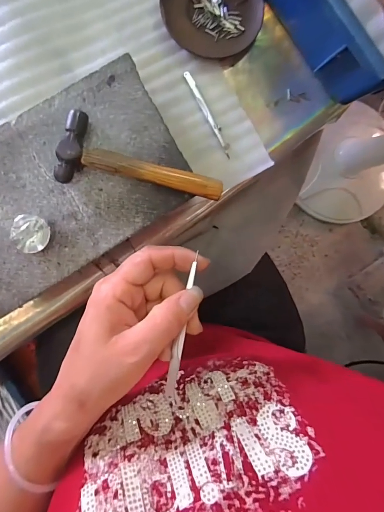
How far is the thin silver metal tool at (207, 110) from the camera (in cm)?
35.2
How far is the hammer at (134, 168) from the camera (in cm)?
28.1
